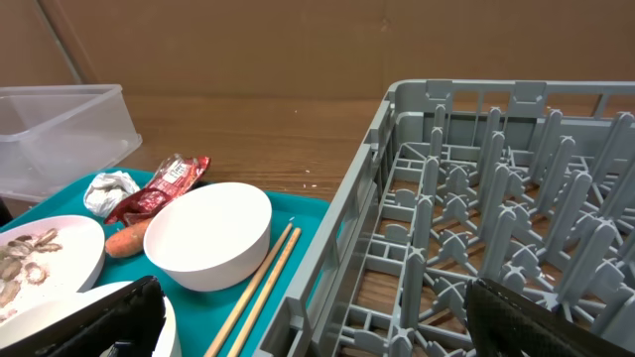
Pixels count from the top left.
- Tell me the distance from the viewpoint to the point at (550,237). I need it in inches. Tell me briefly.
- The point at (550,237) is at a depth of 10.6 inches.
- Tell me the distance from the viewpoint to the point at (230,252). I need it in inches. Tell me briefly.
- The point at (230,252) is at a depth of 13.0 inches.
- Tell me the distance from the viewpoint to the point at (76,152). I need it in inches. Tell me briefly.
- The point at (76,152) is at a depth of 18.6 inches.
